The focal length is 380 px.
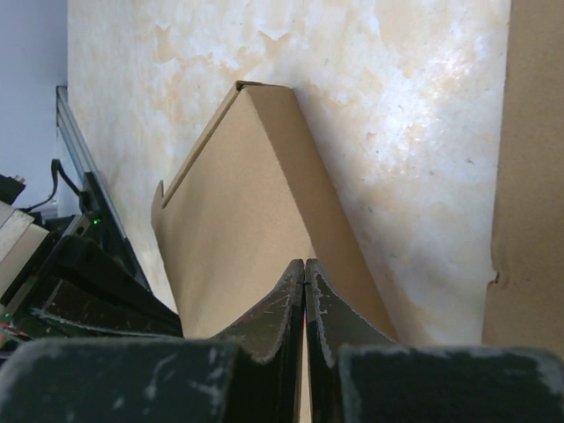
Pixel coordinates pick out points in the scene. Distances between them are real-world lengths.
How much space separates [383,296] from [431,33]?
10.6cm

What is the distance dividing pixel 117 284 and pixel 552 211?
250 mm

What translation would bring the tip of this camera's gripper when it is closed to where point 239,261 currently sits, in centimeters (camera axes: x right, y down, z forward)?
(-3.2, 0.5, 6.1)

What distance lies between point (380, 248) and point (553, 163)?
7.5cm

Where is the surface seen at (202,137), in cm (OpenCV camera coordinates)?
(-4.4, -4.1, 22.0)

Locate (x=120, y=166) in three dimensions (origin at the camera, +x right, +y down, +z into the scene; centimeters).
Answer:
(-18.4, -5.1, 45.4)

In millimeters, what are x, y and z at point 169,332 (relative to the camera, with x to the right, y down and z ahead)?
(-79, 86, 277)

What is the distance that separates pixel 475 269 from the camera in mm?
128

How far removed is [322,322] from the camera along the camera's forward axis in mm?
86

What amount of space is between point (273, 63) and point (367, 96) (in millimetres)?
69

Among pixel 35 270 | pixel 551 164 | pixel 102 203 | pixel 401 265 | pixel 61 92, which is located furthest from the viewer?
pixel 61 92

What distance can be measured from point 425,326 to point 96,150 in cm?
50.5

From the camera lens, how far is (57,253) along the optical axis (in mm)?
244

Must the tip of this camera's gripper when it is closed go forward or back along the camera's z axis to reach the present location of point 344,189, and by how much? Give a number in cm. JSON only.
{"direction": "forward", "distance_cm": 2.6}

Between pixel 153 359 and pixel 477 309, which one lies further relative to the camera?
pixel 477 309

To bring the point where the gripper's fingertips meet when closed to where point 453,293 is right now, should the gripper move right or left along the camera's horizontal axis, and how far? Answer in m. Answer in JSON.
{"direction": "right", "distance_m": 0.054}

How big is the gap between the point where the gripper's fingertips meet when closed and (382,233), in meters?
0.04

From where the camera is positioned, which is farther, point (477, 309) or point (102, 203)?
point (102, 203)

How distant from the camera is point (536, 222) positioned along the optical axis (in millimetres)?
109

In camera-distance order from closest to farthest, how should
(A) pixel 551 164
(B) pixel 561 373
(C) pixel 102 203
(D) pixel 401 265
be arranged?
(B) pixel 561 373 < (A) pixel 551 164 < (D) pixel 401 265 < (C) pixel 102 203

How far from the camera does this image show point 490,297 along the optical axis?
0.12 m

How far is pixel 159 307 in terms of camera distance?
278mm

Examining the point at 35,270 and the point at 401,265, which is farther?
the point at 35,270

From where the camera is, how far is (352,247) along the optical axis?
0.17 metres

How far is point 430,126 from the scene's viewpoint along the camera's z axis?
135 mm

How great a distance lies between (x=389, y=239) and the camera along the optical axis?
0.16 metres

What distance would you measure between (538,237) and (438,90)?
6.0 centimetres
